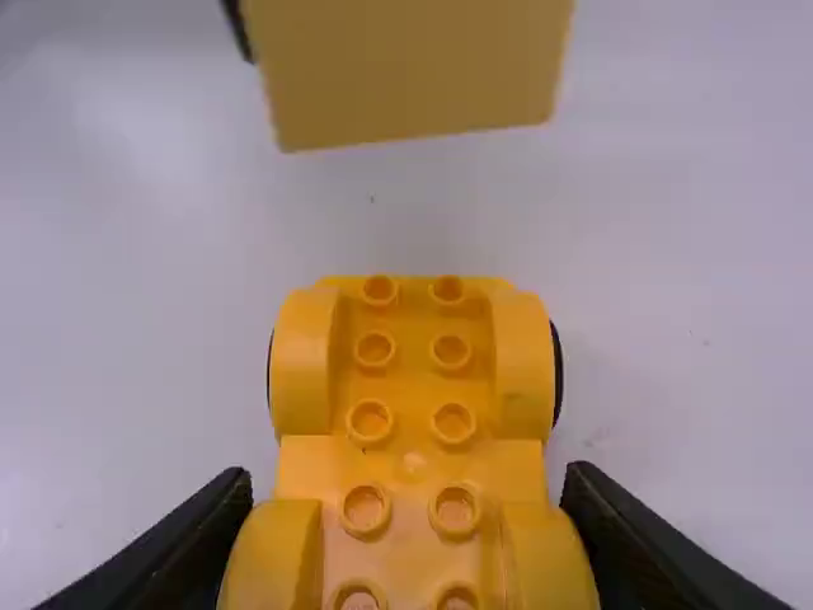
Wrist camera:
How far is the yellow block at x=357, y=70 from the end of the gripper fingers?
Approx. 2.9 inches.
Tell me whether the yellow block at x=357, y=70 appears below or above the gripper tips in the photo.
Above.
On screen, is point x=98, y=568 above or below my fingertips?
Below.
